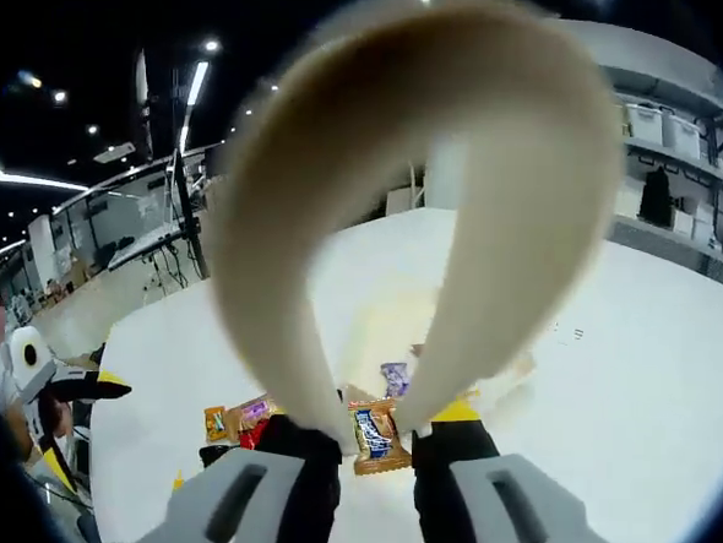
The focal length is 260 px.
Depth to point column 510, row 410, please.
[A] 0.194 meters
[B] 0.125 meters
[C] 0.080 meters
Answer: A
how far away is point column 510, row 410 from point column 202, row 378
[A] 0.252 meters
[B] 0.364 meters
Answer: B
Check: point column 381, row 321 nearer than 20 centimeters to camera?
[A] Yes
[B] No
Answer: B
